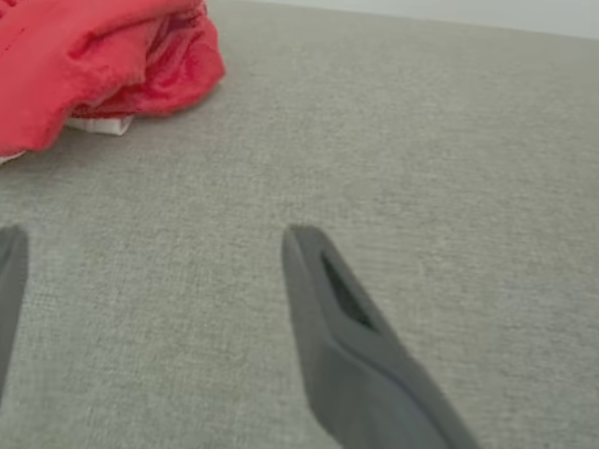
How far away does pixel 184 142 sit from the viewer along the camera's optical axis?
0.274m

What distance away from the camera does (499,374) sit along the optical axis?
0.215m

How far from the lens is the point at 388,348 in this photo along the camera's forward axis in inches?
3.32

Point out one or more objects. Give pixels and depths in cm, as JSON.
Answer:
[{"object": "crumpled garment", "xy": [33, 71], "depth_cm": 21.1}]

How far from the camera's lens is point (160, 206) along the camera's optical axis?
24.2cm

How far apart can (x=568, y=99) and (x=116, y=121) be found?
0.231 meters

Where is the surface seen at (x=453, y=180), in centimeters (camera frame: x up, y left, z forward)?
(1.8, -6.0, 28.1)

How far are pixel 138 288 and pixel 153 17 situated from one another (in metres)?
0.113

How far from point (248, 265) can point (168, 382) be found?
0.175 feet

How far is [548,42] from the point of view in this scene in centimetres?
43.8

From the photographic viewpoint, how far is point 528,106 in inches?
13.56

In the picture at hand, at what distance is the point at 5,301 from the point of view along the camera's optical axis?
85 millimetres

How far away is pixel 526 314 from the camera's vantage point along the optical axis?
0.235 metres

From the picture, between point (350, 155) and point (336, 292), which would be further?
point (350, 155)

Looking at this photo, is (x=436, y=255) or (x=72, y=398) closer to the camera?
(x=72, y=398)

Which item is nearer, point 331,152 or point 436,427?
point 436,427

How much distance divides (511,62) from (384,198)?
173mm

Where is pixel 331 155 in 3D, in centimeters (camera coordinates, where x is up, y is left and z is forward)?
(2.9, -1.2, 28.1)
